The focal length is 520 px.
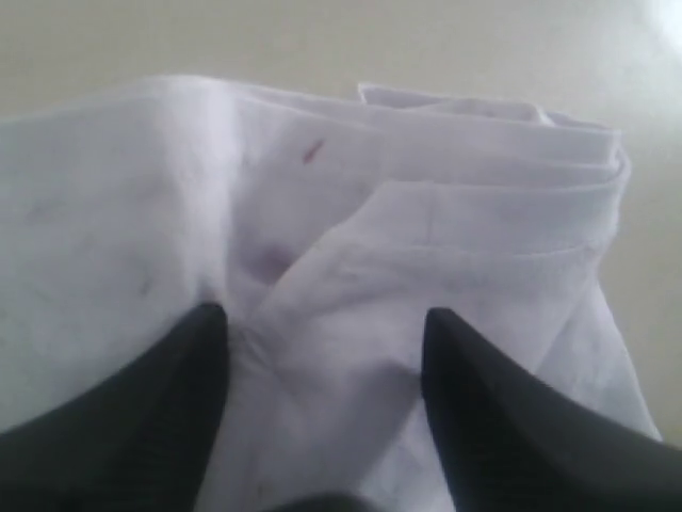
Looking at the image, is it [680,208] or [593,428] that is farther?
[680,208]

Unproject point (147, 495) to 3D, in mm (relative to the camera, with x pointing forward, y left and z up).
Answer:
(68, 25, -34)

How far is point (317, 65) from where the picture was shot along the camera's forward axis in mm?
168

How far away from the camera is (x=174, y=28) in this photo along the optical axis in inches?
5.72

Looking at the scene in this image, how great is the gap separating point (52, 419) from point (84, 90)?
0.094 metres

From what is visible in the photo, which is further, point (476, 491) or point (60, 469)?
point (476, 491)

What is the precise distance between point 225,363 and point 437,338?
45mm

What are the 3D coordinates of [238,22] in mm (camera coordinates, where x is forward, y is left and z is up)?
(154, 29, 61)

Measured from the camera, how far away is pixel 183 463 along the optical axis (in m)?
0.085

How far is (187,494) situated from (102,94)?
0.100m

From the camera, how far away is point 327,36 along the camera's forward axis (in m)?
0.172

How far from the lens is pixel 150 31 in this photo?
0.143 metres

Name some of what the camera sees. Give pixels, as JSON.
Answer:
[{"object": "T-shirt", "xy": [427, 213]}]

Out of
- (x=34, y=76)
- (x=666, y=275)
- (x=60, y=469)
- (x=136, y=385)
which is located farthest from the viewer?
(x=666, y=275)

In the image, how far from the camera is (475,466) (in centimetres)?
8.5

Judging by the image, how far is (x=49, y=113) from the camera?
132 mm

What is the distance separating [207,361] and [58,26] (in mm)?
95

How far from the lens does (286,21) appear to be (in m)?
0.162
